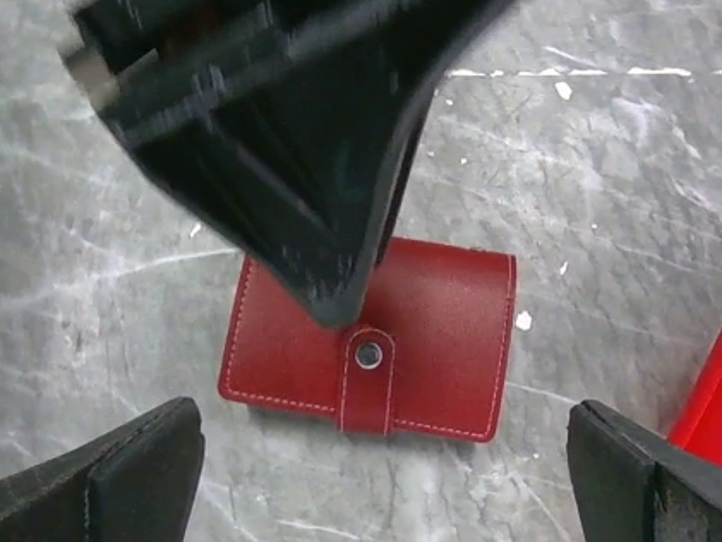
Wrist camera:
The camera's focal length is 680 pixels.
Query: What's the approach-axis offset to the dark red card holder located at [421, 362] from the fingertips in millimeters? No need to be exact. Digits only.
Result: 70
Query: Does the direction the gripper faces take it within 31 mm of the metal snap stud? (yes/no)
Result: no
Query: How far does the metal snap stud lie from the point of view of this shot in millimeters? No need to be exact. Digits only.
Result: 246
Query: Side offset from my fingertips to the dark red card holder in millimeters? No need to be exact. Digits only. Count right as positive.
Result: 7
